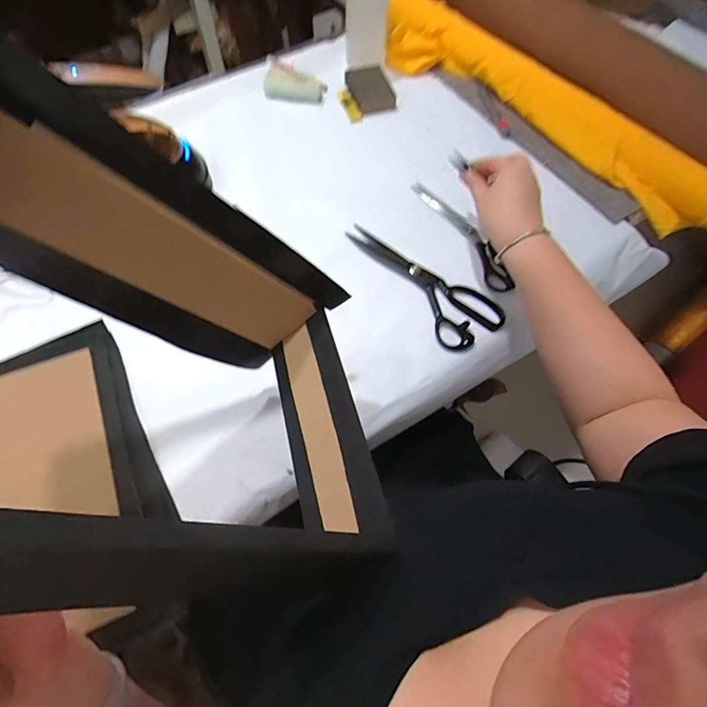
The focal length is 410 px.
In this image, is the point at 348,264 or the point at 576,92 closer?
the point at 348,264

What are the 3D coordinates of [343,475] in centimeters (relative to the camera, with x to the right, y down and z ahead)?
(-0.8, 9.8, 33.0)

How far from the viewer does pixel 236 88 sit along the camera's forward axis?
2.531ft

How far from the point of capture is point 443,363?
53.6 centimetres

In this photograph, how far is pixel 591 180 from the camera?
65.4 centimetres

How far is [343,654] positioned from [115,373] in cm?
39.7

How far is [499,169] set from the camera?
20.78 inches

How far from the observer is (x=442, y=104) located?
2.431 ft

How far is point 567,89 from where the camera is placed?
26.50 inches

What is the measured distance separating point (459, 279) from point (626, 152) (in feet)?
1.08

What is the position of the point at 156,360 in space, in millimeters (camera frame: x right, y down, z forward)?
(-252, 9, 528)

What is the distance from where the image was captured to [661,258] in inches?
26.87

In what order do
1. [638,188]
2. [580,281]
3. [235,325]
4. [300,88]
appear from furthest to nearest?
[300,88], [638,188], [580,281], [235,325]

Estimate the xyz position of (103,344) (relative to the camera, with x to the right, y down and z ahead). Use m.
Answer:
(-0.313, -0.012, 0.517)

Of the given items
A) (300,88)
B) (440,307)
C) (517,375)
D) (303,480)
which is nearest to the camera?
(303,480)

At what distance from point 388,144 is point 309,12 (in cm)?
78.6

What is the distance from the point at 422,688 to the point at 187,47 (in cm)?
210.6

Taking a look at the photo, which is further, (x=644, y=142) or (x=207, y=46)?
(x=207, y=46)

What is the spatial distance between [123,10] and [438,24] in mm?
1714

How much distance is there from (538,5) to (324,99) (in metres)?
0.42

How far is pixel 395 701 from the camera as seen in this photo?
224 mm

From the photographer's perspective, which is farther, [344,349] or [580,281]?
[344,349]

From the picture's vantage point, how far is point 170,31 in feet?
5.20
